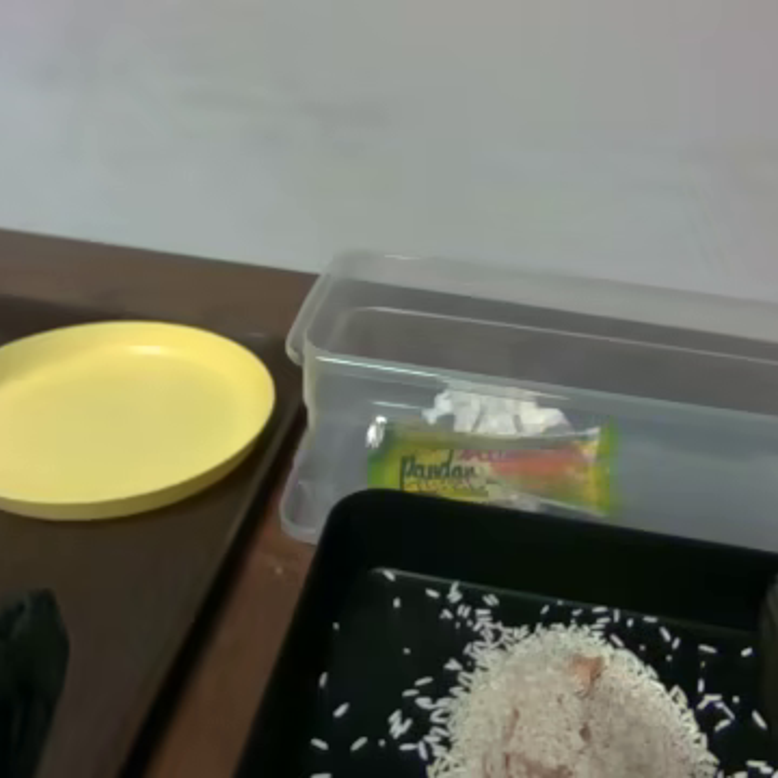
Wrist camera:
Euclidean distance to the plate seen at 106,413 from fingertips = 0.35 meters
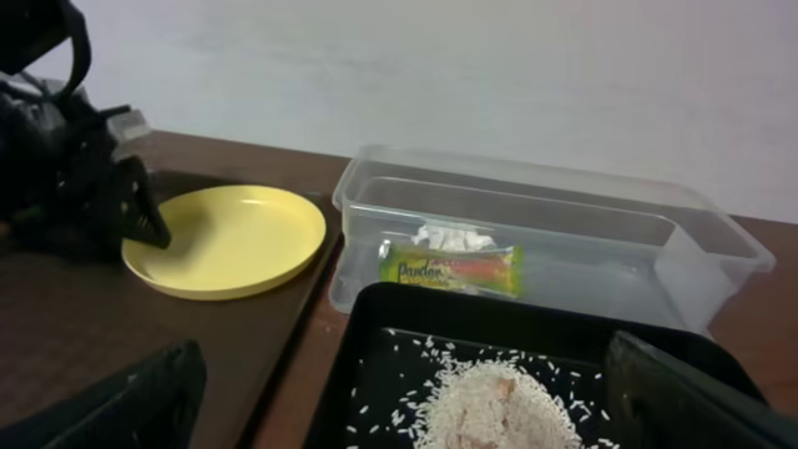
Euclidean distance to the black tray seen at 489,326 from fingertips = 0.23 meters
